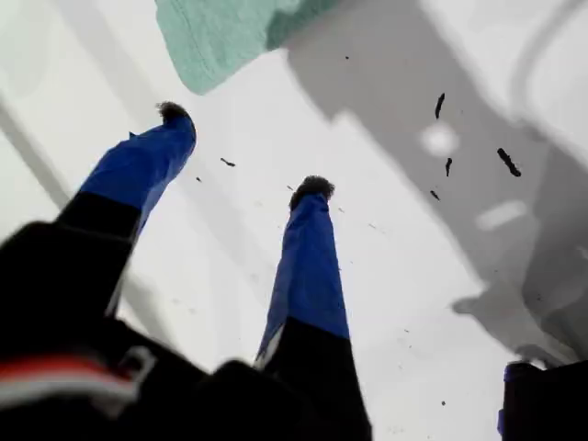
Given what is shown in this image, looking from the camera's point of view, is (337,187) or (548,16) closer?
(548,16)

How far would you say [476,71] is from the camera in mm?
159

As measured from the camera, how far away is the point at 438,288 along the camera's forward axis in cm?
21.2

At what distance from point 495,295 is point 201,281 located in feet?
0.579

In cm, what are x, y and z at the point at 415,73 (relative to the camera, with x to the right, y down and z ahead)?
(4.6, -5.5, 16.9)

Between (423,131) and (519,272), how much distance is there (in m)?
0.073

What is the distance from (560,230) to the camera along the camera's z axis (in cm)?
17.4

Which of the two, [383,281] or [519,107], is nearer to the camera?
[519,107]

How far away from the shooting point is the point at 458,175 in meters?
0.181

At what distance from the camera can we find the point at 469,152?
0.174 m

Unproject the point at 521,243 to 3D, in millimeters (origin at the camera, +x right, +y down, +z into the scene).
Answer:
(93, 9, 183)

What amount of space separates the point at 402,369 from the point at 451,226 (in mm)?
98

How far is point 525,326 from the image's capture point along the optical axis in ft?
0.664

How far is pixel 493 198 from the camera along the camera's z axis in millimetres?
179

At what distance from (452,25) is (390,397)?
20.4 cm

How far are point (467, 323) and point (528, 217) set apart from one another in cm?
6.4

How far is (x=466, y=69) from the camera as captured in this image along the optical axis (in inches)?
6.31

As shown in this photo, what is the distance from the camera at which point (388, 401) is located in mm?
269

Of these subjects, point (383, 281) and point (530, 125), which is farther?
point (383, 281)

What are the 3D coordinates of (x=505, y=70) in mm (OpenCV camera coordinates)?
(73, -51, 155)

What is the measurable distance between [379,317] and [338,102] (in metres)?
0.116
